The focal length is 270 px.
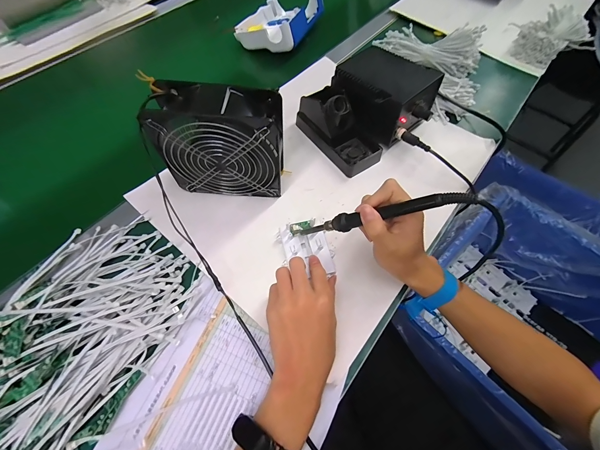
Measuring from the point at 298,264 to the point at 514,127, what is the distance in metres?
1.591

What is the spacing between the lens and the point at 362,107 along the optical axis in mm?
442

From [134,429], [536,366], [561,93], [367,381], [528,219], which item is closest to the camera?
[134,429]

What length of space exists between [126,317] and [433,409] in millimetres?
510

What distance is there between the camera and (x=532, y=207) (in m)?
0.605

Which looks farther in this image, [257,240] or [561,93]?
[561,93]

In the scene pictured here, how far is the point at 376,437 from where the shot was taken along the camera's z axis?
0.464m

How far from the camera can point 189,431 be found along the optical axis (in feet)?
0.905

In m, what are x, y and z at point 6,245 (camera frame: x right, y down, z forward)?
(-0.492, 0.034, 0.454)

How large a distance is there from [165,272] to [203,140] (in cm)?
16.8

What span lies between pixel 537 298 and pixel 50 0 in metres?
1.357

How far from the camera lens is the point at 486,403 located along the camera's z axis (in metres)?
0.431

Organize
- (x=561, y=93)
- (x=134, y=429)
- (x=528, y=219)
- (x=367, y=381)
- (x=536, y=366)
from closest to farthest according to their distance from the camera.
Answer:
(x=134, y=429)
(x=536, y=366)
(x=367, y=381)
(x=528, y=219)
(x=561, y=93)

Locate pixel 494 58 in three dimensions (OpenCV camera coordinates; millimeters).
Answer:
(421, -360, 588)

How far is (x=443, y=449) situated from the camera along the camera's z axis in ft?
1.432

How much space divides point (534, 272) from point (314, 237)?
63.5cm

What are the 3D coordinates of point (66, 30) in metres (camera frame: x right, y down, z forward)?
(-0.507, -0.421, 0.588)

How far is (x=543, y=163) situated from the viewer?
1161 mm

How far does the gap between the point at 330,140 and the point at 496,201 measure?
0.447m

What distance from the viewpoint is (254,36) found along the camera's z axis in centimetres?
54.9

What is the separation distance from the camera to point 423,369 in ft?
1.746

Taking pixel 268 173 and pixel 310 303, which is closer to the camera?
pixel 310 303
